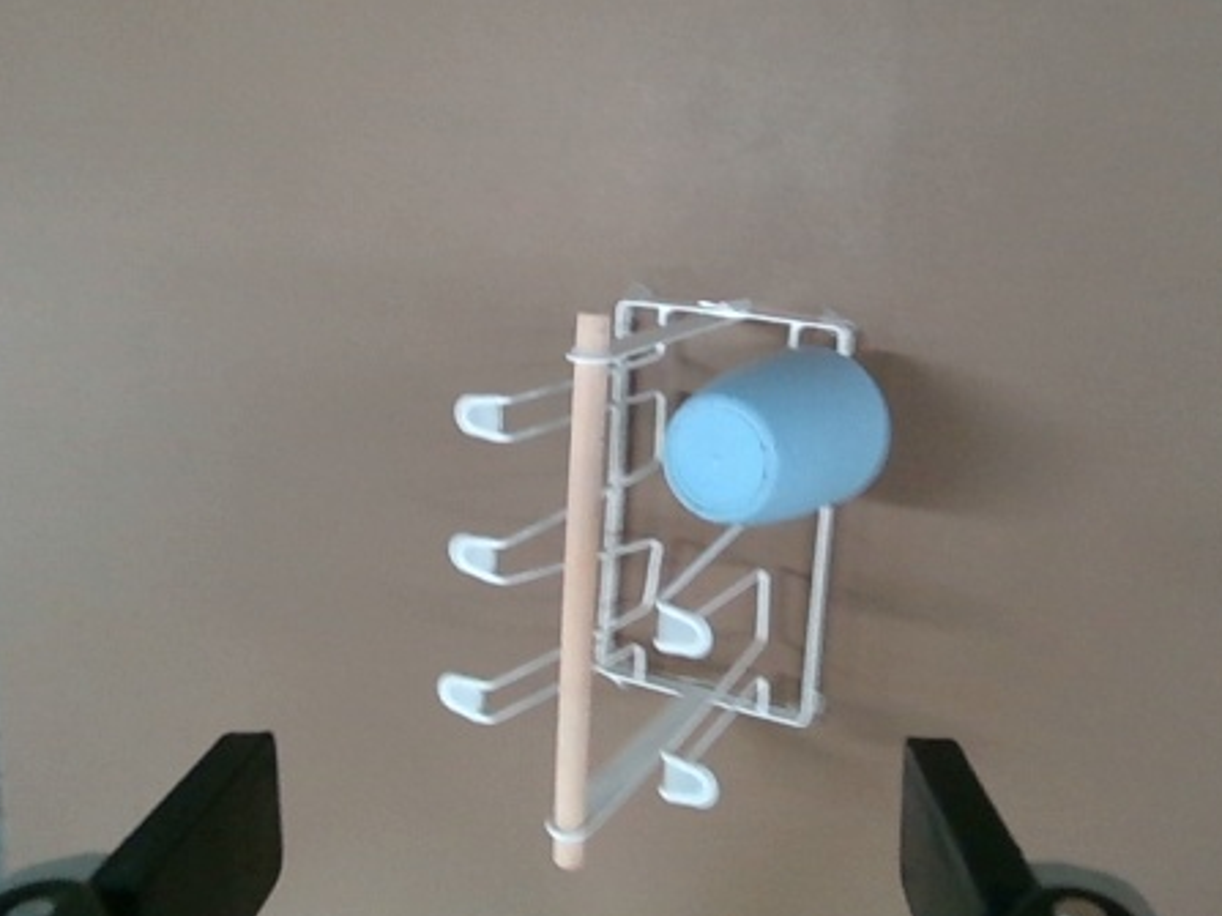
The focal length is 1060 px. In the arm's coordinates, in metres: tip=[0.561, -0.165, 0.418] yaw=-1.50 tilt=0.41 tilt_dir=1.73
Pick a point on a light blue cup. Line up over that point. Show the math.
Light blue cup: pixel (777, 441)
Spot straight below the gripper: (962, 422)
Offset right in the picture ≈ -0.050 m
Offset up in the picture ≈ 0.013 m
Picture right, in the arm's axes = (cos(yaw), sin(yaw)) = (cos(-1.50), sin(-1.50)) = (0.071, -0.997)
Picture up, in the arm's axes = (-sin(yaw), cos(yaw)) = (0.997, 0.071)
Move = offset right × picture right + offset up × picture up = -0.050 × (0.071, -0.997) + 0.013 × (0.997, 0.071) = (0.009, 0.051) m
Target = tip + move = (0.561, -0.165) + (0.009, 0.051) = (0.570, -0.114) m
Length of the move = √(0.009² + 0.051²) = 0.052 m
Lined up to begin with (within 0.02 m)? 0.052 ≥ 0.02, so no
